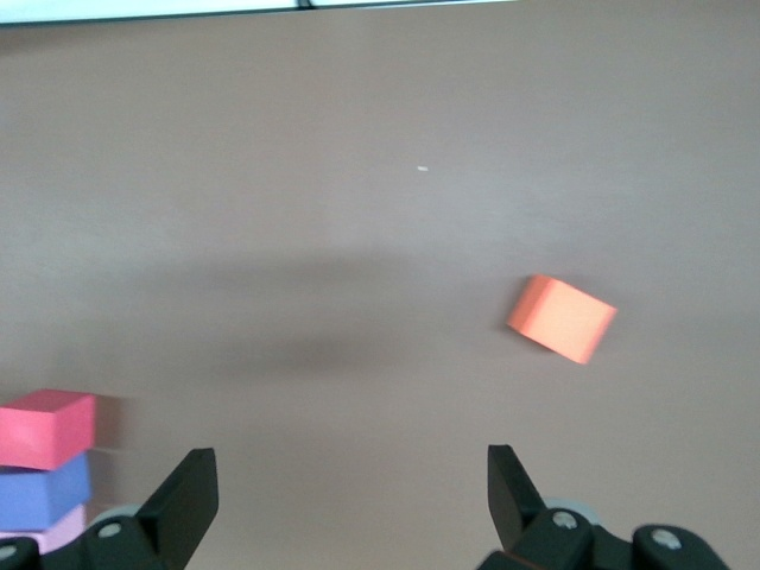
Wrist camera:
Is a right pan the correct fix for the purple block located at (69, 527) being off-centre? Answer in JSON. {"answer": "no"}
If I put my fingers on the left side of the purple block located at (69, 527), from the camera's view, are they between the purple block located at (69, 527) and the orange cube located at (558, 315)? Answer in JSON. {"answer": "no"}
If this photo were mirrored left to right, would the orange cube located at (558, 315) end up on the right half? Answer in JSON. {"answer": "no"}
